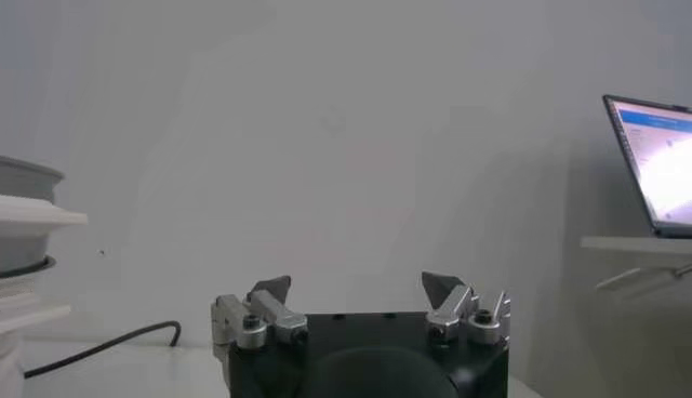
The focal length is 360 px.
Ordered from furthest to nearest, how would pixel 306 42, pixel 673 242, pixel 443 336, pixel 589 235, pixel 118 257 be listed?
pixel 589 235 → pixel 306 42 → pixel 118 257 → pixel 673 242 → pixel 443 336

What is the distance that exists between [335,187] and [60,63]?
0.451 meters

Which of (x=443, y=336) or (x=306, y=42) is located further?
(x=306, y=42)

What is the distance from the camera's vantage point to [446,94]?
25.36 inches

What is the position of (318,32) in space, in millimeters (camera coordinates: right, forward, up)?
(-51, 602, 292)

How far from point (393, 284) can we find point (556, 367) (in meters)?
0.350

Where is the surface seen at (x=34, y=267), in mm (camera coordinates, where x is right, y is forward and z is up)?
(-229, 257, -45)

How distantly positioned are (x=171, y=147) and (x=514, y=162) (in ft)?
1.949

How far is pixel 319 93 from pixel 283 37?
10.9 cm

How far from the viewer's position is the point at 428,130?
633 mm

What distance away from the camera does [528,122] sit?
2.216 ft

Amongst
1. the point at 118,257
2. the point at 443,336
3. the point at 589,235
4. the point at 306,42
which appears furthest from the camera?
the point at 589,235

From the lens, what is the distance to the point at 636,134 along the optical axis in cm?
62.1

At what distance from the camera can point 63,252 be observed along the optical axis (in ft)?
1.672

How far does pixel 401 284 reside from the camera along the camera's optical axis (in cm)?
60.3

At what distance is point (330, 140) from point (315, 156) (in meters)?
0.038

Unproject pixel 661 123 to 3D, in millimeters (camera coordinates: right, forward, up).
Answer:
(576, 649, 150)

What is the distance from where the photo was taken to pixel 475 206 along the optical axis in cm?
64.1

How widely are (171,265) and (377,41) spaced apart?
0.503m

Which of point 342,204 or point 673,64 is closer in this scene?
point 342,204

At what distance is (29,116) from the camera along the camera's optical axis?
1.685 ft

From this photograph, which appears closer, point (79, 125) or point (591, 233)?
point (79, 125)

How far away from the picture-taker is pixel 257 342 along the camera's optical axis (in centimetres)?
13.3
